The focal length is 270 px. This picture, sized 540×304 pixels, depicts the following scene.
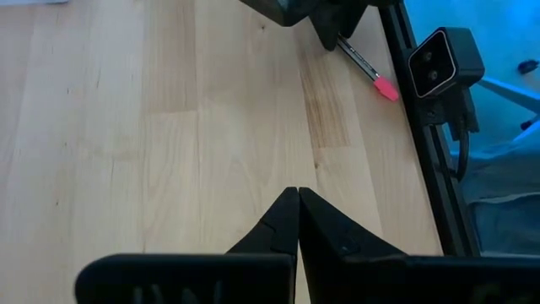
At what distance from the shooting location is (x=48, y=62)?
0.767 feet

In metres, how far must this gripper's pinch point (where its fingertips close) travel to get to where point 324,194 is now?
0.119

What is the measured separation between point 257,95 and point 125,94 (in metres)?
0.113

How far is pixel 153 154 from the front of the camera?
219 millimetres

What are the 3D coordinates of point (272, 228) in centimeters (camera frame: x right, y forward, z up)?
(0.0, 7.1, -1.9)

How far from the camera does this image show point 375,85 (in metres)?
0.257

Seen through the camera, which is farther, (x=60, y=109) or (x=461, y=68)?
(x=60, y=109)

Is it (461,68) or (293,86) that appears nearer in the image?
(461,68)

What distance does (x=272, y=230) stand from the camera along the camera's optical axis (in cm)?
7.0

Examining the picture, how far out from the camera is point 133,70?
239 millimetres

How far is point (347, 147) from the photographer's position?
0.237m

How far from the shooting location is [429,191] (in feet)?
0.776

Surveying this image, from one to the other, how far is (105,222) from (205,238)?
74mm

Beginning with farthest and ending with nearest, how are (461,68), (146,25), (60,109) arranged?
(146,25)
(60,109)
(461,68)

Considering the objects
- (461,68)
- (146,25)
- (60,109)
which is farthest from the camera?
(146,25)

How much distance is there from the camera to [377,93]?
0.257 metres

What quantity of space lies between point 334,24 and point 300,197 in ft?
0.613

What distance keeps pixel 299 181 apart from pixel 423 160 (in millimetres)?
115

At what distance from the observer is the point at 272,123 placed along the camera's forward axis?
23.7 centimetres

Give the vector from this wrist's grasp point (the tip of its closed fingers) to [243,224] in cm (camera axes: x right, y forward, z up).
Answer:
(-3.2, 10.0, -3.4)

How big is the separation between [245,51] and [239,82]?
33 millimetres

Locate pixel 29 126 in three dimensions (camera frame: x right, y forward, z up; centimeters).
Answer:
(-19.4, 21.6, 2.3)

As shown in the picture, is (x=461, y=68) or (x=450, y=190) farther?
(x=450, y=190)

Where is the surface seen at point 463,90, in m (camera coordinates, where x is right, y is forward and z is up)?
(0.149, 0.211, 0.050)

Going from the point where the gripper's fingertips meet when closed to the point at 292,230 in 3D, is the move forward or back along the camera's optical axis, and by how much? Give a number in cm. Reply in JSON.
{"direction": "back", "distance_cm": 4.0}

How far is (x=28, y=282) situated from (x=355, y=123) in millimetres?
274

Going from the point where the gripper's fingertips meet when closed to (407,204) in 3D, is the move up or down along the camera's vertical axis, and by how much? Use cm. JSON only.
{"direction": "down", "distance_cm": 2.3}
